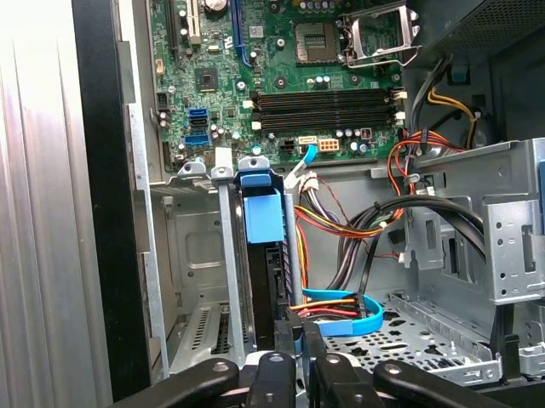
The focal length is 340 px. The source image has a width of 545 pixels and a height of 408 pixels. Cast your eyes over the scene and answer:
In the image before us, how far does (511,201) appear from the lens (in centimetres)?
22.5

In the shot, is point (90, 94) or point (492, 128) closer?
point (90, 94)

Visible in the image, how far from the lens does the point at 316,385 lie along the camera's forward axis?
0.110 meters

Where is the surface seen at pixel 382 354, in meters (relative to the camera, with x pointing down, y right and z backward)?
(0.107, 0.080, -0.243)

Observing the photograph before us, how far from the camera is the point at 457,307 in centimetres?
29.7

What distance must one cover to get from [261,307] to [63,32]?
34.0 cm

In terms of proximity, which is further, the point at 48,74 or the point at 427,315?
the point at 48,74

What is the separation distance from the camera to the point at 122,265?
0.169 m

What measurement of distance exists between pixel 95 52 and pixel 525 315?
30.4cm

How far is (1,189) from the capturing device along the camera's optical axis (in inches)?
12.98

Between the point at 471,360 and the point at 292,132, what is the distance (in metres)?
0.242

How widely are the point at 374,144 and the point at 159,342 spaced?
276mm

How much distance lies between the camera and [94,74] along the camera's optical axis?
16.7 centimetres

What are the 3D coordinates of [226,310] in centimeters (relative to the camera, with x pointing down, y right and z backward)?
(9.9, -4.4, -32.4)

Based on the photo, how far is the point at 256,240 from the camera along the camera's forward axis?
19.3 cm

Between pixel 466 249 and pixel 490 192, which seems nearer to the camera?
pixel 490 192

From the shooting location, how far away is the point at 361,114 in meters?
0.342

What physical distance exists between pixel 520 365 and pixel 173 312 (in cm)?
26.8

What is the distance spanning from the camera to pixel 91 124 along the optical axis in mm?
167

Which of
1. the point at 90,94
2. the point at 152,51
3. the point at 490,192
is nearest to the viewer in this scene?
the point at 90,94

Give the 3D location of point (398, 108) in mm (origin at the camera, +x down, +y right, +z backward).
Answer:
(-99, 124, -331)

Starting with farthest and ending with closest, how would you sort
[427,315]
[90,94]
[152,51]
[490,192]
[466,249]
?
[466,249], [152,51], [427,315], [490,192], [90,94]

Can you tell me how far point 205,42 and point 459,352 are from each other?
346 millimetres
